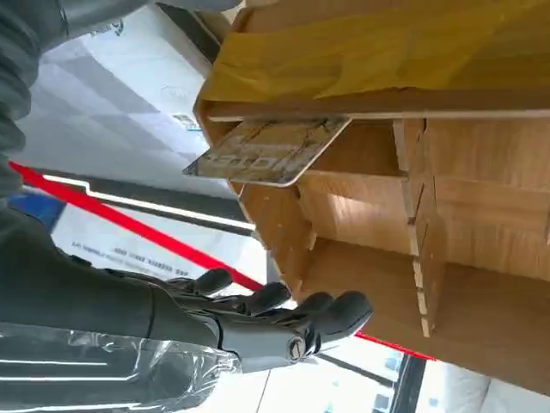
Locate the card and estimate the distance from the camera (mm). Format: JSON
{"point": [268, 151], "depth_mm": 140}
